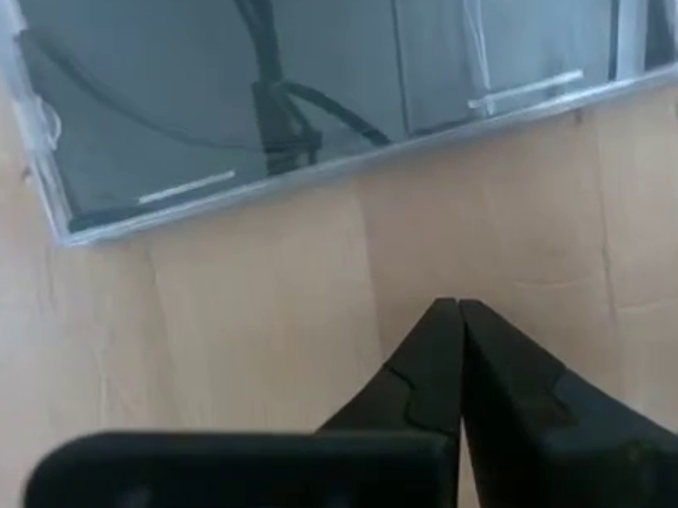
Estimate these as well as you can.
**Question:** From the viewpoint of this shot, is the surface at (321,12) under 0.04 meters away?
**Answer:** no

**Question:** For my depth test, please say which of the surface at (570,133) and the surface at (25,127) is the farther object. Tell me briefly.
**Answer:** The more distant is the surface at (25,127).

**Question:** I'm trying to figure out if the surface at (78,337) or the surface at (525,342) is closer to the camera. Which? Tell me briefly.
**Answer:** The surface at (525,342) is closer to the camera.

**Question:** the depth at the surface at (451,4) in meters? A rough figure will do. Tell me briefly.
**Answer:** I'd say 0.09 meters.

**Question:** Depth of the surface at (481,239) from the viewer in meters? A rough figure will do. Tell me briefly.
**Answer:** 0.10 meters or so.

